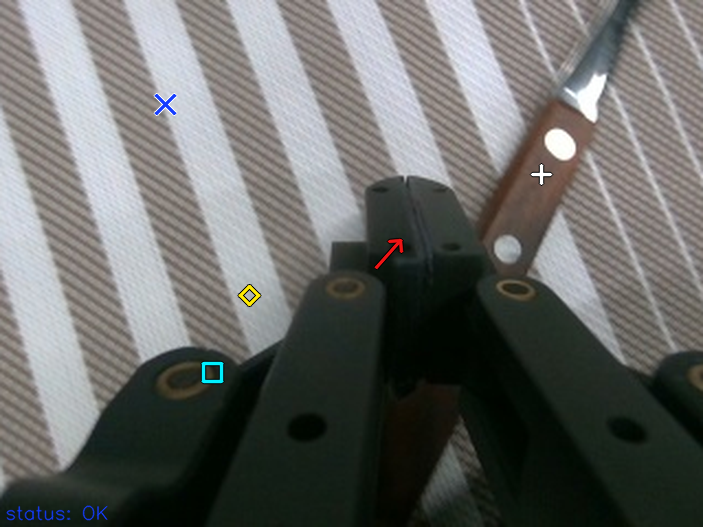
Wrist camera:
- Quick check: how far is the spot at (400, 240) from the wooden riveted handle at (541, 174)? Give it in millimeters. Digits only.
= 45
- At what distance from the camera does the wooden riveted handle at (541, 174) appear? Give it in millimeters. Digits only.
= 106
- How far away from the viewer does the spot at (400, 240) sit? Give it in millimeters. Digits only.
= 82
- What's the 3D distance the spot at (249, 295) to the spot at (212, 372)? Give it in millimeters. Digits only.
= 40
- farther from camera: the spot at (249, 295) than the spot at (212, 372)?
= yes
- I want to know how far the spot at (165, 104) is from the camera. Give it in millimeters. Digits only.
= 107
